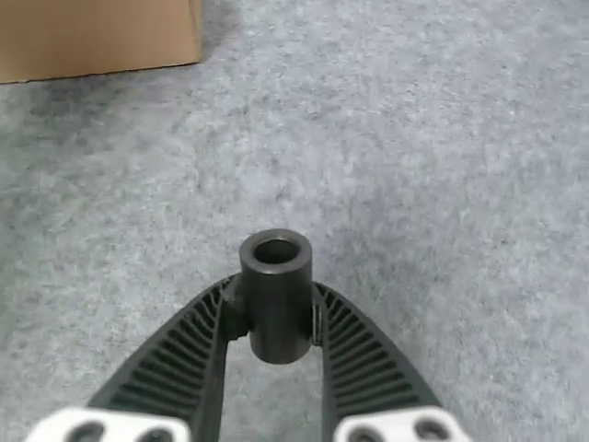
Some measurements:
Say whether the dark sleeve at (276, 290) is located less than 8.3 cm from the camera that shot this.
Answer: No.
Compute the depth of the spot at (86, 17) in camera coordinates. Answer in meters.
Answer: It's 0.246 m away.
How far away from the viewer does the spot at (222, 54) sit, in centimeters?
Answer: I'd say 31.0 cm.
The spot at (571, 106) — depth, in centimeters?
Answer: Somewhere near 32.9 cm.
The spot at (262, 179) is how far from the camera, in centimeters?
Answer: Roughly 27.0 cm from the viewpoint.
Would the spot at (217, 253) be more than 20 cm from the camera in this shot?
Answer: Yes.
